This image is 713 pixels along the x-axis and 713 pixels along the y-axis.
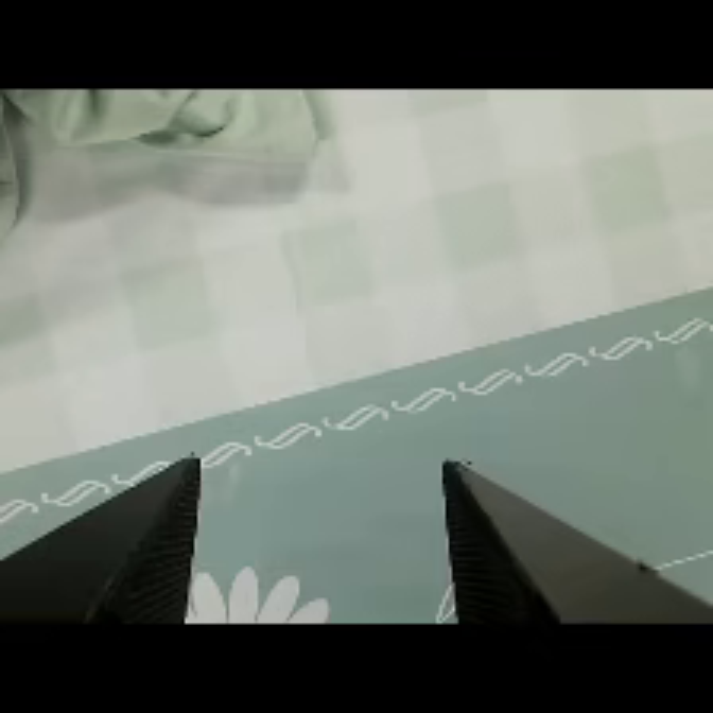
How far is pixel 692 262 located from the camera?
389 millimetres

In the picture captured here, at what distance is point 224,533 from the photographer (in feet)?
1.210

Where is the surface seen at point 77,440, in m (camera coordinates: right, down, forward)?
(-0.121, 0.034, 0.363)

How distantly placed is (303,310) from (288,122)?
91 mm

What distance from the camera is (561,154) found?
382 millimetres

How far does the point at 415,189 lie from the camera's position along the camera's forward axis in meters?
0.376

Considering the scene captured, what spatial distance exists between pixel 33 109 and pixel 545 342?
267 millimetres

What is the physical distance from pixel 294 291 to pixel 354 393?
2.27 inches

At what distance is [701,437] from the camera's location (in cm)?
39.1

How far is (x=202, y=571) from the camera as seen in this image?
14.45 inches

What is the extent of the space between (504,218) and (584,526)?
0.160m

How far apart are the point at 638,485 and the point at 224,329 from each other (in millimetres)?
222

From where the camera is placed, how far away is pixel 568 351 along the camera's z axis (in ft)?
1.259

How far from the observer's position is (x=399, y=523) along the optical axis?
0.377 meters

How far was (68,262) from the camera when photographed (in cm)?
36.1

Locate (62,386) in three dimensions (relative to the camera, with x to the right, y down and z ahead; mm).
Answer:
(-128, 8, 362)

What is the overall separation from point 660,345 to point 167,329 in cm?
24.7

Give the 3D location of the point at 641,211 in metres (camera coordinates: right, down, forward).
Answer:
(0.156, -0.080, 0.386)
